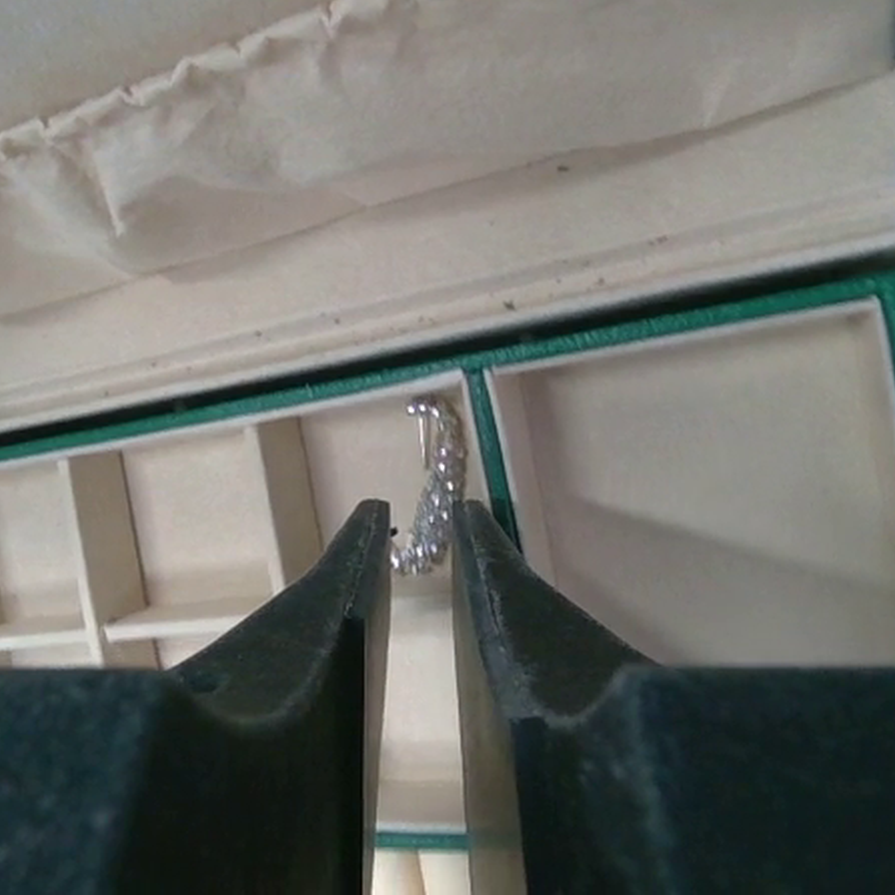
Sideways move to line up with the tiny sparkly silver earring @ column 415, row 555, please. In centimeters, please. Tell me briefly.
From here, 0.1 centimetres left.
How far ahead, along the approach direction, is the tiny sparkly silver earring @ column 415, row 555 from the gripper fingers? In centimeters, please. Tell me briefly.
0.7 centimetres.
